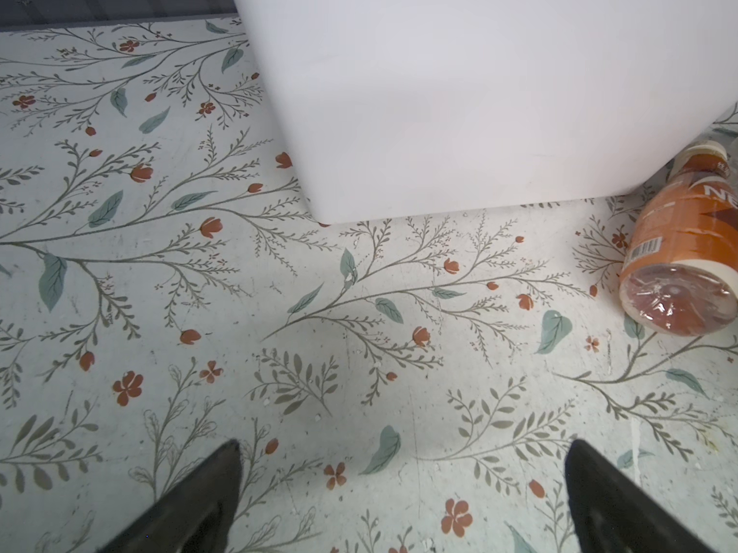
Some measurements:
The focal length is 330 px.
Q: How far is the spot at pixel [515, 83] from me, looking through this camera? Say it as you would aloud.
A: fifteen centimetres
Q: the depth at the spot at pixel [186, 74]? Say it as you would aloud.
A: thirty-one centimetres
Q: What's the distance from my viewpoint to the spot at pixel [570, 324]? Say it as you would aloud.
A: twenty-one centimetres
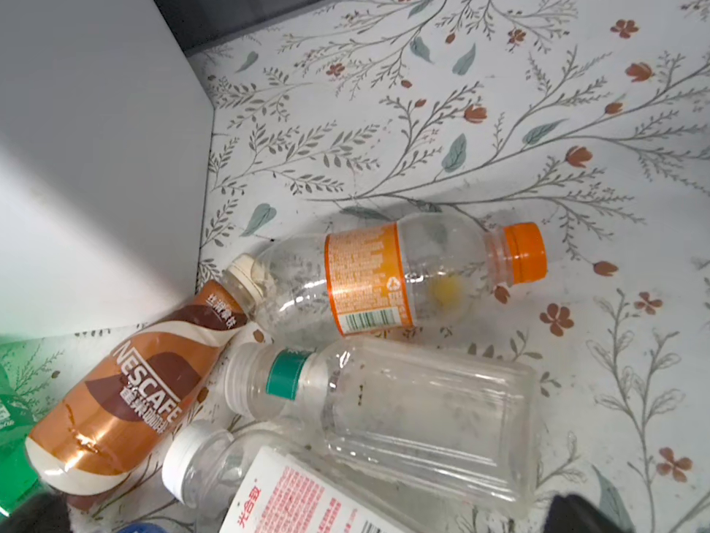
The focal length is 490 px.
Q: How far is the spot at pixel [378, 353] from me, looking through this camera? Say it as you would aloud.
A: twenty-four centimetres
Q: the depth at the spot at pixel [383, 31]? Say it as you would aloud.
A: forty-two centimetres
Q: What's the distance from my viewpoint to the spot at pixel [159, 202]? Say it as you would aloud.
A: thirty-one centimetres
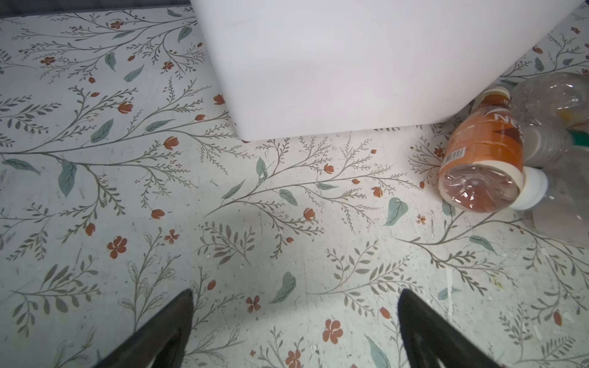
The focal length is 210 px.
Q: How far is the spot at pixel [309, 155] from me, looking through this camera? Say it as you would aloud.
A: twenty-three centimetres
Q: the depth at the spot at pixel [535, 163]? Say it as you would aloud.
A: twenty-two centimetres
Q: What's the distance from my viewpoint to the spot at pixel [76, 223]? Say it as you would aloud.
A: nineteen centimetres
